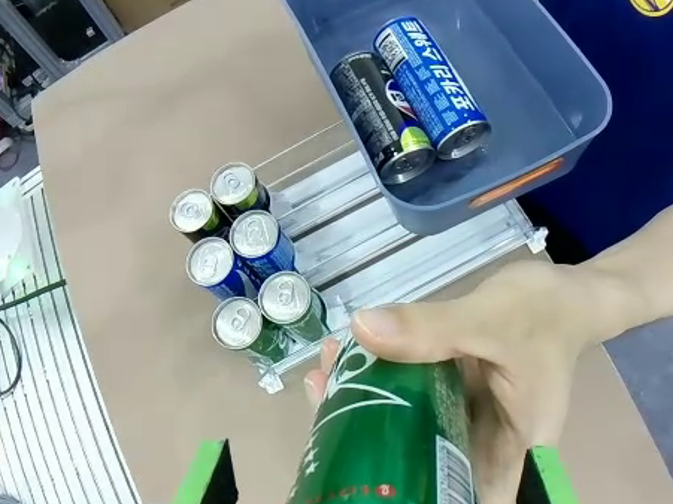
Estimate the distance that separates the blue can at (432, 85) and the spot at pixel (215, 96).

45.8 cm.

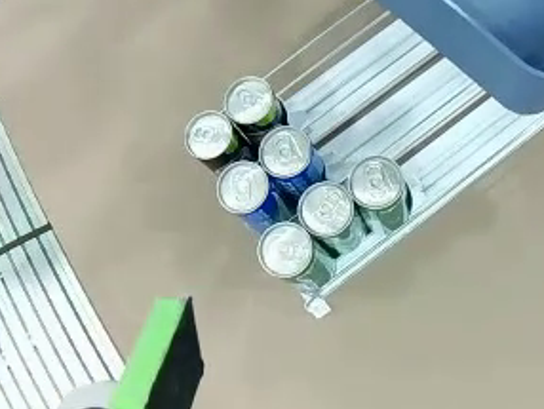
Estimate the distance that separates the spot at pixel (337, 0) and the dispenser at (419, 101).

17.6 cm.

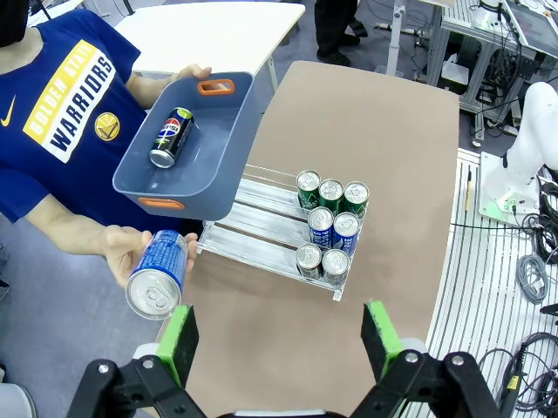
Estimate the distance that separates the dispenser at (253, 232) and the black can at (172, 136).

31.8 cm.

